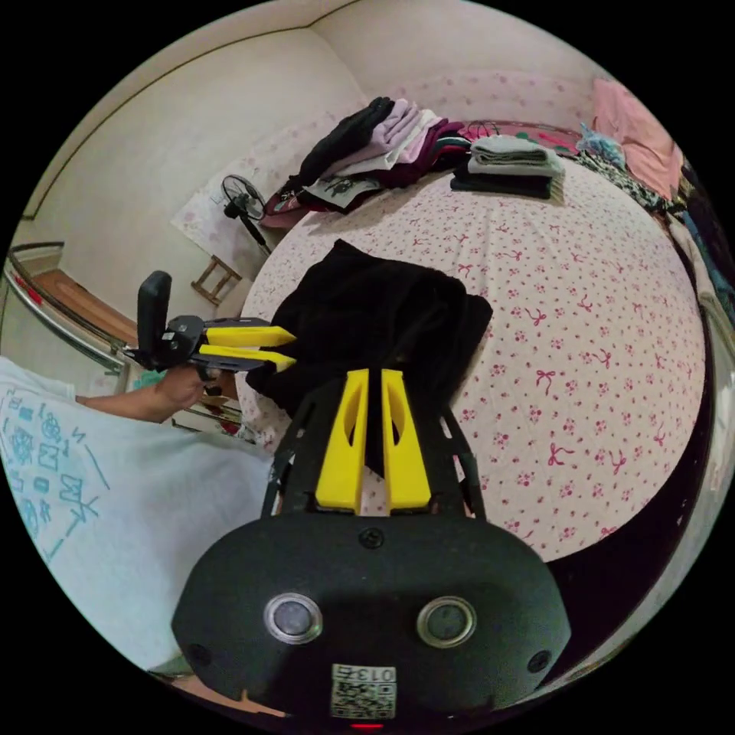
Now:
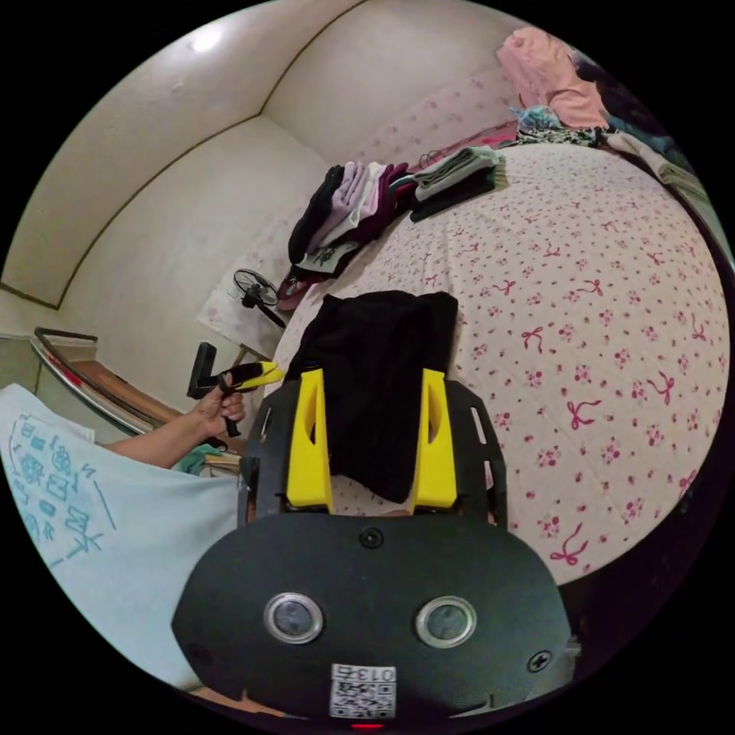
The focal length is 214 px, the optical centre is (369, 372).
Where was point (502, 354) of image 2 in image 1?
[516, 381]
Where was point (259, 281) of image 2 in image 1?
[248, 191]
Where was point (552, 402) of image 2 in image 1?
[541, 439]
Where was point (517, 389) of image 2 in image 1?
[519, 418]
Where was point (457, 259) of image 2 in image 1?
[496, 260]
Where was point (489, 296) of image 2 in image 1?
[519, 318]
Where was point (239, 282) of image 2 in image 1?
[227, 188]
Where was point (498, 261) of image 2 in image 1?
[536, 285]
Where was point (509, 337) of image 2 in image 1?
[526, 368]
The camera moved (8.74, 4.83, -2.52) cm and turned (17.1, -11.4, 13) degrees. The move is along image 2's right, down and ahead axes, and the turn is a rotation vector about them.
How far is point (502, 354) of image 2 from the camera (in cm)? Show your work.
Match in image 1: (516, 381)
Lens distortion: too large to triangulate
Estimated depth ≈ 21.6 cm
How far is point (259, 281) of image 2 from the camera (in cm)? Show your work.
Match in image 1: (248, 191)
Lens distortion: too large to triangulate
Estimated depth ≈ 163.0 cm
